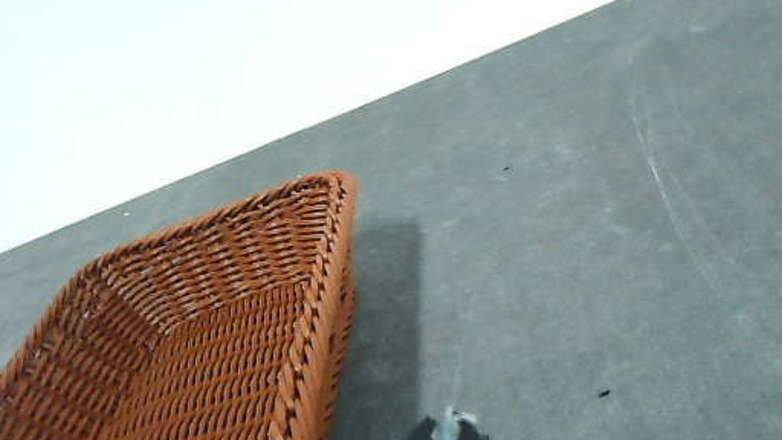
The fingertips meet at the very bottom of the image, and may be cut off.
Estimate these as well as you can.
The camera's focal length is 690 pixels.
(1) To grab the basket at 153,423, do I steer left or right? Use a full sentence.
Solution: For alignment with the basket at 153,423, the direction of travel is left.
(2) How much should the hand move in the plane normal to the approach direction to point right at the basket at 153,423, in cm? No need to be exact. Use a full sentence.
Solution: In the gripper's own frame, pointing the fingers straight at the basket at 153,423 calls for a shift of 16 cm to the left and 12 cm down.
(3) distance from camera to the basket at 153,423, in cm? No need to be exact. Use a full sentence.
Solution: The distance between the lens and the basket at 153,423 is 36 cm.
